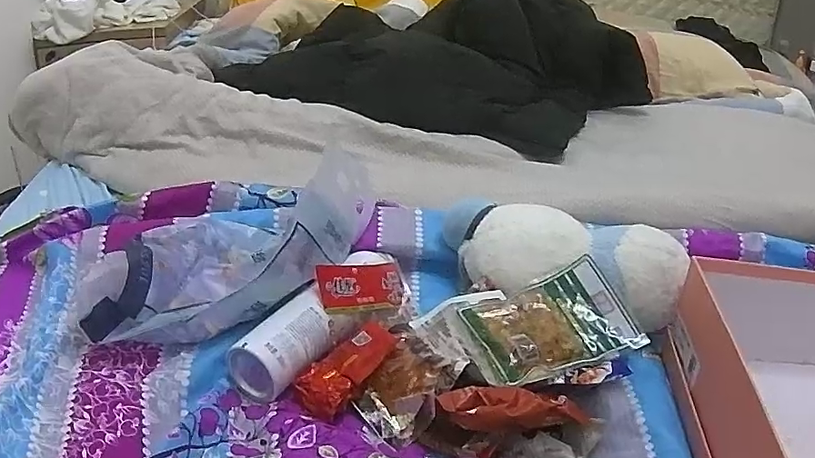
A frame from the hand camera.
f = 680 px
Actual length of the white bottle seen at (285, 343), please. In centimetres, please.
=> 10.4 centimetres
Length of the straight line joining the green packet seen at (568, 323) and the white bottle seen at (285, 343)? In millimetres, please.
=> 253 millimetres
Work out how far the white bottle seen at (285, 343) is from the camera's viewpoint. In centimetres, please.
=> 57.0 centimetres
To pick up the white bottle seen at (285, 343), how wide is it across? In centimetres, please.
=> 5.4 centimetres
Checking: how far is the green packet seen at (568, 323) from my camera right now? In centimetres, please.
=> 61.8 centimetres
